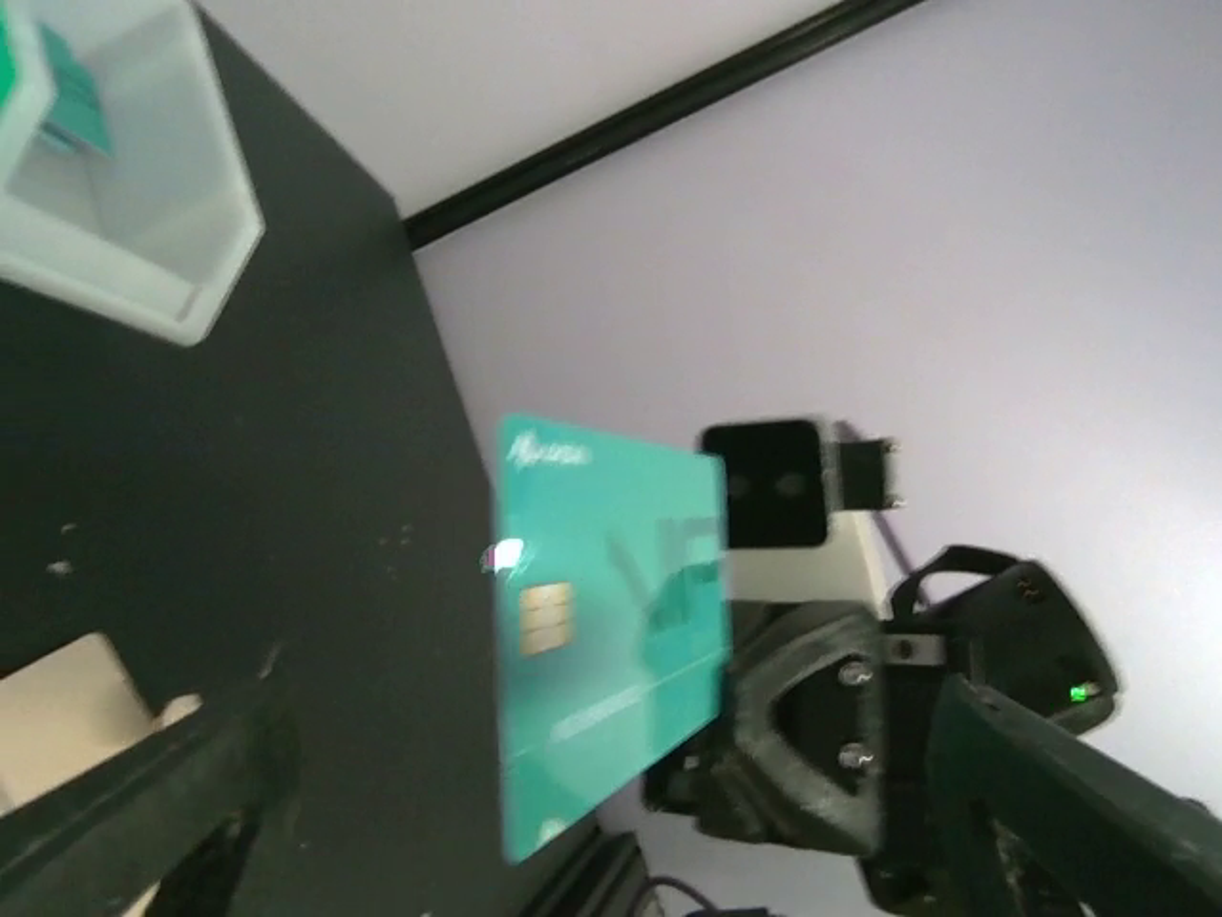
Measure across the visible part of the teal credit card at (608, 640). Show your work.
Physical span ~ 5.2 cm
Opposite edges: (600, 433), (615, 790)
Span in pixels = sqrt((615 - 600)**2 + (790 - 433)**2) = 357 px
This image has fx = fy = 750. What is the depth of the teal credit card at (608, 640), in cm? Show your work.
Depth = focal length * physical span / span in pixels = 750 * 5.2 / 357 = 10.9 cm
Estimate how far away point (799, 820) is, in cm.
17.5
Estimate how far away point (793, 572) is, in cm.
24.0
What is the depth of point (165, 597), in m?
0.314
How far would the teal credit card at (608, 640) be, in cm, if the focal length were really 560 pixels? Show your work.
Depth = focal length * physical span / span in pixels = 560 * 5.2 / 357 = 8.2 cm
